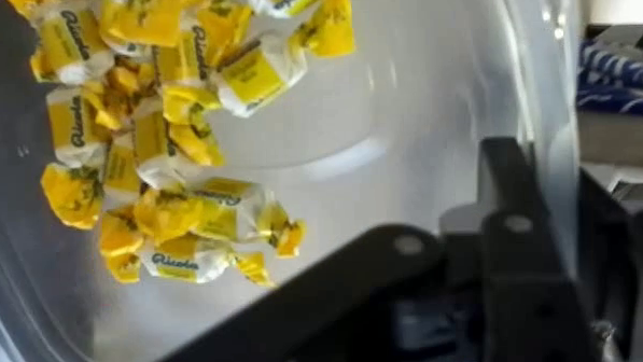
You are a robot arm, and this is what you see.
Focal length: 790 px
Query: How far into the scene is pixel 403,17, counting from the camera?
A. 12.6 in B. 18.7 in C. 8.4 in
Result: C. 8.4 in
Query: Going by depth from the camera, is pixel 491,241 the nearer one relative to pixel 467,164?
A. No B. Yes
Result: B. Yes
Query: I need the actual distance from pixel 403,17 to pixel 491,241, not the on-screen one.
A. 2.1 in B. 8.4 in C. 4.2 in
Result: C. 4.2 in
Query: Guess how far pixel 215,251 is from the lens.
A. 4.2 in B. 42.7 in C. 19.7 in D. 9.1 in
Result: D. 9.1 in
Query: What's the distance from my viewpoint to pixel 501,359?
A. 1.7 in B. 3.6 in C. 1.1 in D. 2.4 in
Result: B. 3.6 in
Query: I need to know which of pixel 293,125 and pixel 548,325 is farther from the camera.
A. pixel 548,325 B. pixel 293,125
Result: B. pixel 293,125
